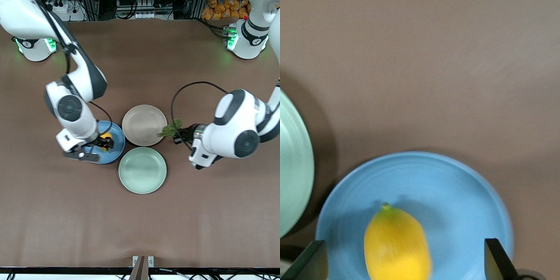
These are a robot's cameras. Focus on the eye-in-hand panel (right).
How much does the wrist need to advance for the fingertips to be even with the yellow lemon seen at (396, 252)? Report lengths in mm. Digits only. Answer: 67
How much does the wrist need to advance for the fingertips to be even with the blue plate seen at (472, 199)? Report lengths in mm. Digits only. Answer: 120
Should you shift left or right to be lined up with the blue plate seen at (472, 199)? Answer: right
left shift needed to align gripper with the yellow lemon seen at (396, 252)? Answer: yes
